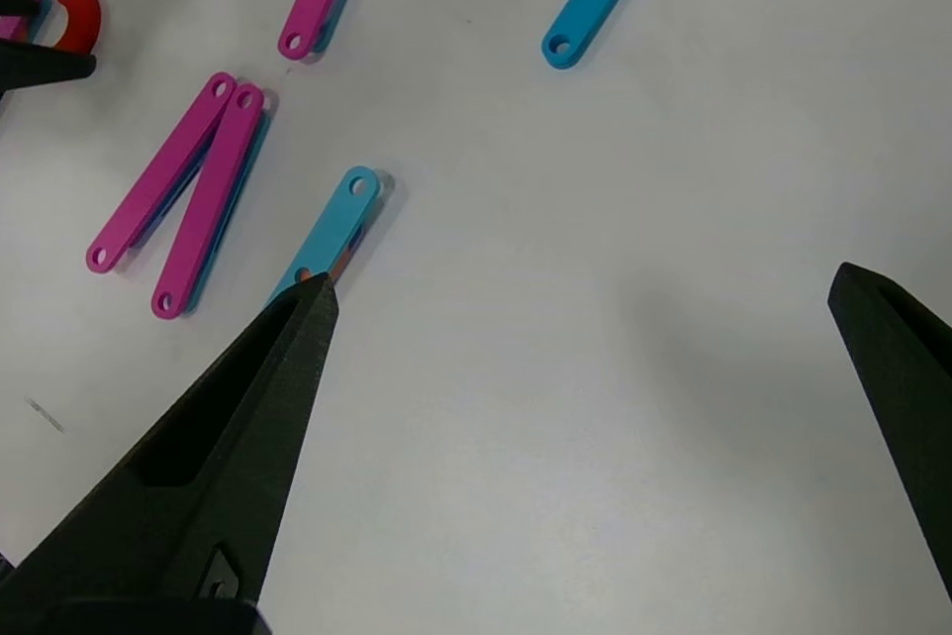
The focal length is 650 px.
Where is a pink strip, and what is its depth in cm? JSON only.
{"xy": [233, 141], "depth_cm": 33.1}
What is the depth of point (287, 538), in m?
0.29
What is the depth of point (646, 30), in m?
0.29
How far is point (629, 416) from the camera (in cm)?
25.8
